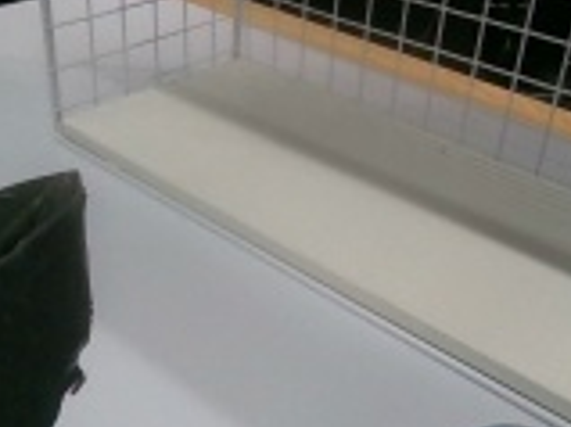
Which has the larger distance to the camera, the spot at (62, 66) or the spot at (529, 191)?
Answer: the spot at (62, 66)
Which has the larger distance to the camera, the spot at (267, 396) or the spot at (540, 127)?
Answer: the spot at (540, 127)
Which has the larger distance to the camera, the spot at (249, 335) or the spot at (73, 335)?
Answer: the spot at (249, 335)
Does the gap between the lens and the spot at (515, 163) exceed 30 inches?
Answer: no
